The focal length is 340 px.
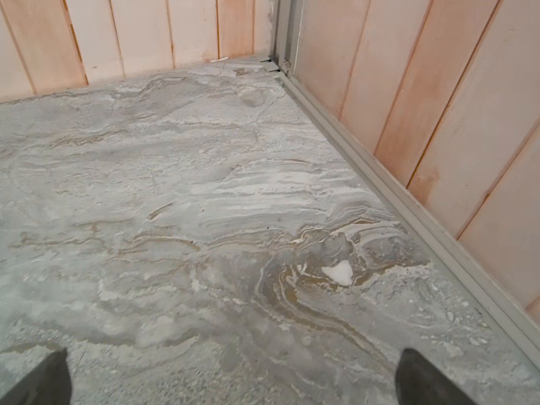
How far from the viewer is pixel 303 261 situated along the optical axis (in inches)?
10.20

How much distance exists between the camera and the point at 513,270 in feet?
1.01

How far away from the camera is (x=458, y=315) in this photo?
0.24 meters

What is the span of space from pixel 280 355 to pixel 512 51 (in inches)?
10.16

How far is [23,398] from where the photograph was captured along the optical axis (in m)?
0.07

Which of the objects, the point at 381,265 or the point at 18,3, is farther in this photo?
the point at 18,3

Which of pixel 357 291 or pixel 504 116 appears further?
pixel 504 116

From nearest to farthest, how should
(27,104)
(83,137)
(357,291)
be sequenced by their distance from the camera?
1. (357,291)
2. (83,137)
3. (27,104)

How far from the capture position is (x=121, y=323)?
21.6 centimetres

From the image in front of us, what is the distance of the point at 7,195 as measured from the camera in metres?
0.27

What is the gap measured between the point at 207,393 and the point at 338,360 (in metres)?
0.08

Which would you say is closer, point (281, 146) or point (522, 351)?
point (522, 351)

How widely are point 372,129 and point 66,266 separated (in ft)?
1.12

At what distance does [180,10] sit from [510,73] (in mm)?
363

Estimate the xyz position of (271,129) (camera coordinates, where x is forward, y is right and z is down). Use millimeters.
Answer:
(357, -2, -74)

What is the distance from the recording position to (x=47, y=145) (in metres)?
0.32

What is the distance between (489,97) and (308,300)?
20.8cm

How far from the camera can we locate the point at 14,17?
0.34 m

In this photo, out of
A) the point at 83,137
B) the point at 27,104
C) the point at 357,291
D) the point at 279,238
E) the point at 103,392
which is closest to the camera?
the point at 103,392

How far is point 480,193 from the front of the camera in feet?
1.03

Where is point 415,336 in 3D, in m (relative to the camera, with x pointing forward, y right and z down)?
(0.232, 0.089, 0.077)

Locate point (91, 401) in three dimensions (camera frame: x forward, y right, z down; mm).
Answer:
(187, -100, 103)

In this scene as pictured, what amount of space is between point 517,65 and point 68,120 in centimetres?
40.4
